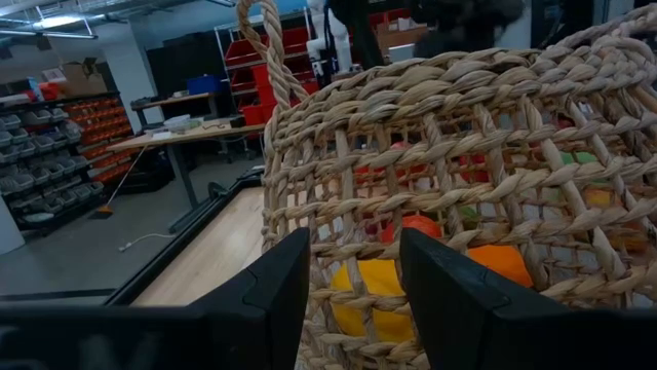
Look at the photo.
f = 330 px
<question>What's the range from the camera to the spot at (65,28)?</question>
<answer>4.37 metres</answer>
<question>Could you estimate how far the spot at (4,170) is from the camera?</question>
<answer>3.16 metres</answer>
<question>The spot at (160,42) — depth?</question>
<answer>4.59 metres</answer>
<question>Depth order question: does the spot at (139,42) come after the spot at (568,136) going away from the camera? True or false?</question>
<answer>True</answer>
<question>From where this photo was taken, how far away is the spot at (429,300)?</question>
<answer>0.08 metres</answer>
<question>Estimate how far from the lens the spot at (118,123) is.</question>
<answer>4.44 metres</answer>
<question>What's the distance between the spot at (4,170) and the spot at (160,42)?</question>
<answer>2.46 metres</answer>
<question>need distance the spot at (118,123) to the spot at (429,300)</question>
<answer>5.30 metres</answer>
